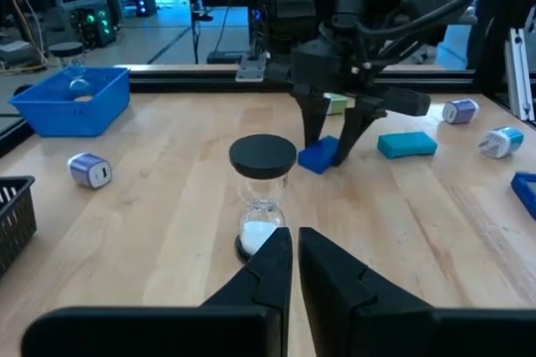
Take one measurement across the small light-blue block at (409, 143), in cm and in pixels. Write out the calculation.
Actual span: about 6.6 cm
Edge pixels: (378, 147), (433, 141)
Span in pixels = sqrt((433 - 378)^2 + (147 - 141)^2) = 55 px
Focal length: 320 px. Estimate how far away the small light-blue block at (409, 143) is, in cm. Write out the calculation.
Depth = focal length * actual span / span in pixels = 320 * 6.6 / 55 = 38.4 cm
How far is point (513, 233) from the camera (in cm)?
28.7
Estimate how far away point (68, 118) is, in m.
0.430
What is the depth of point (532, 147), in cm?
41.0
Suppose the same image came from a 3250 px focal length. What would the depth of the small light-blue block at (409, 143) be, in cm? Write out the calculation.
Depth = focal length * actual span / span in pixels = 3250 * 6.6 / 55 = 390.0 cm
